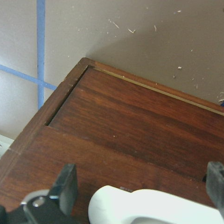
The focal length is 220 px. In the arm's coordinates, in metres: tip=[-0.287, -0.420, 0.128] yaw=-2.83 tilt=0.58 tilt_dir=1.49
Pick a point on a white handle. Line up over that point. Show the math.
White handle: pixel (150, 205)
Going straight down, the gripper lands at: (164, 70)
Offset right in the picture ≈ 0.010 m, after correcting for the viewing angle (in raw pixels, the point is left of the landing spot)
Offset up in the picture ≈ -0.035 m
Picture right, in the arm's axes = (cos(yaw), sin(yaw)) = (cos(-2.83), sin(-2.83)) = (-0.952, -0.307)
Picture up, in the arm's axes = (-sin(yaw), cos(yaw)) = (0.307, -0.952)
Move = offset right * picture right + offset up * picture up = 0.010 * (-0.952, -0.307) + (-0.035) * (0.307, -0.952) = (-0.020, 0.030) m
New position = tip + move = (-0.287, -0.420) + (-0.020, 0.030) = (-0.307, -0.390) m
Distance to move = sqrt((-0.020)^2 + 0.030^2) = 0.036 m
Lined up before moving (within 0.02 m)? 0.036 >= 0.02, so no
